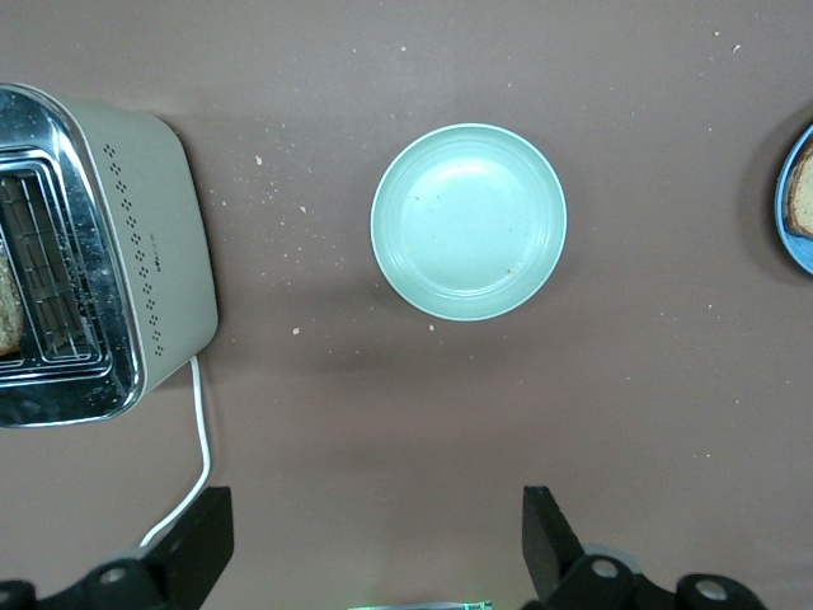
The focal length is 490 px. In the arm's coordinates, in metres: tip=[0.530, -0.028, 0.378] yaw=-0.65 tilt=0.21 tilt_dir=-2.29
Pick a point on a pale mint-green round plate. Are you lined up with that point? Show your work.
Pale mint-green round plate: pixel (470, 215)
Where the gripper would land: (405, 264)
Error right in the image ≈ 0.069 m
Error up in the image ≈ 0.050 m
Image right, in the arm's axes = (cos(yaw), sin(yaw)) = (cos(-0.65), sin(-0.65)) = (0.796, -0.605)
Image up, in the arm's axes = (-sin(yaw), cos(yaw)) = (0.605, 0.796)
Move = error right × image right + error up × image up = 0.069 × (0.796, -0.605) + 0.050 × (0.605, 0.796) = (0.085, -0.002) m
Target = tip + move = (0.530, -0.028) + (0.085, -0.002) = (0.615, -0.030) m
Length of the move = √(0.085² + (-0.002)²) = 0.085 m
Lined up (within 0.02 m)? 0.085 ≥ 0.02, so no
